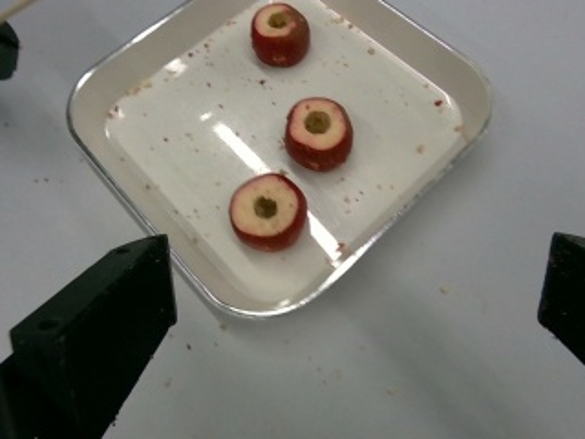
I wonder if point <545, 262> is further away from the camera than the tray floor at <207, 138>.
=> no
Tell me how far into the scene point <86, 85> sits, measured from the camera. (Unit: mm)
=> ~189 millimeters
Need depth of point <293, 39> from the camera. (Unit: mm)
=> ~186 millimeters
